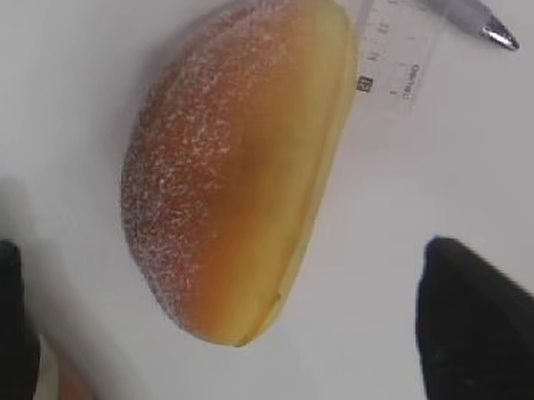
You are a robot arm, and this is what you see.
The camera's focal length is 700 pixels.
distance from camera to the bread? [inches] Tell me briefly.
Estimated at 7.7 in.
